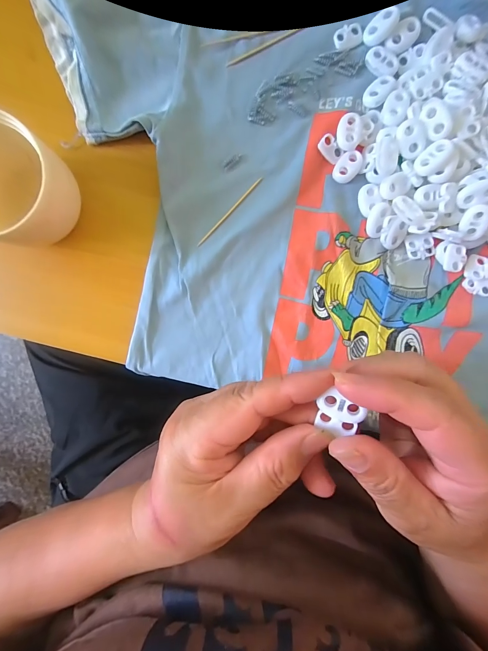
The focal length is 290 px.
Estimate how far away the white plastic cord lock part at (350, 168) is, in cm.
19.7
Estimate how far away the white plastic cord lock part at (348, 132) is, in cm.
19.3
